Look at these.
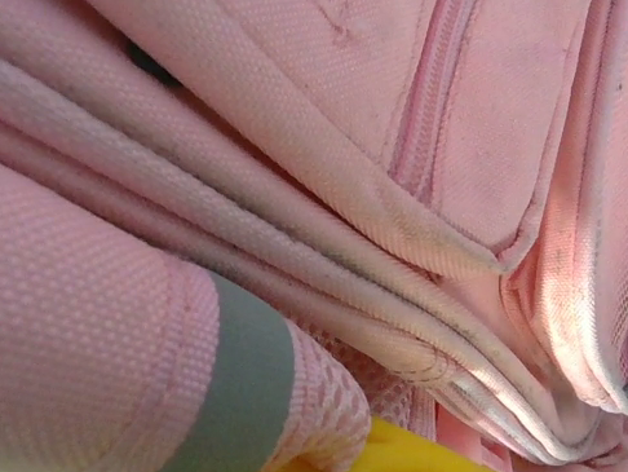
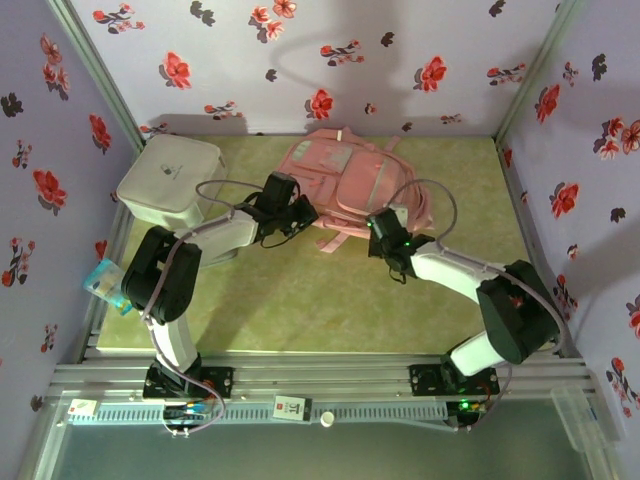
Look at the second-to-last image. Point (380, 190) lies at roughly 9.2 cm from the camera.
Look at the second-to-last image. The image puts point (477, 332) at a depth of 11.8 cm.
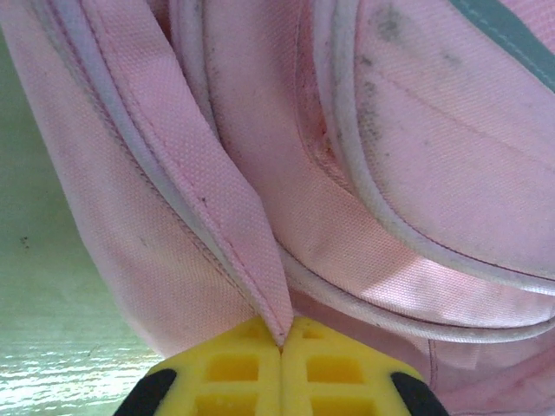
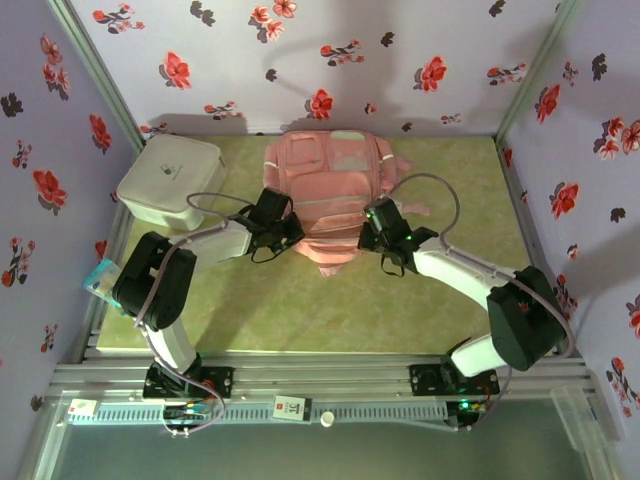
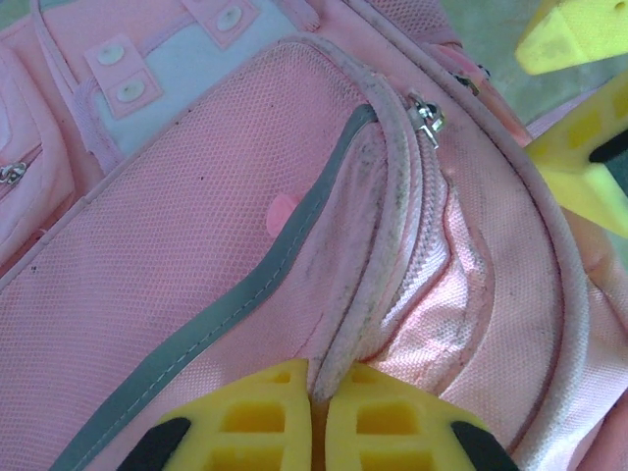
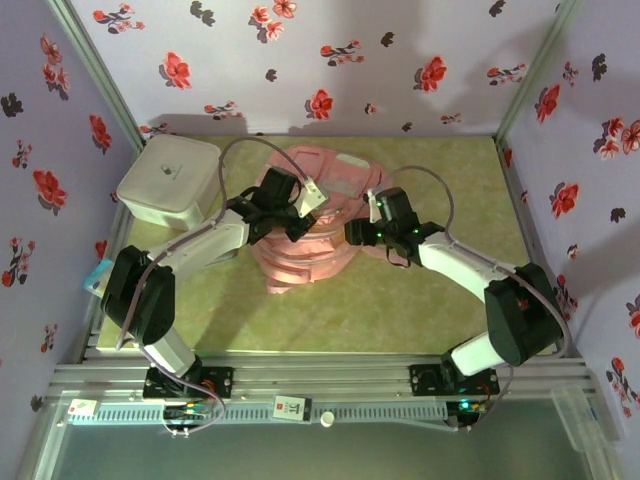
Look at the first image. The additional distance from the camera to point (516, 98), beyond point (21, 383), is 7.9 cm.
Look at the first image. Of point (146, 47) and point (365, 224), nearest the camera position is point (146, 47).
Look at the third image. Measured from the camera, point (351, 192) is 9.5 cm away.
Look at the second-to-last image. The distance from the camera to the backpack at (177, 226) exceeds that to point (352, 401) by 7.8 cm.
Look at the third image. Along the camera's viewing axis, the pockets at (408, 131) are 8.9 cm out.
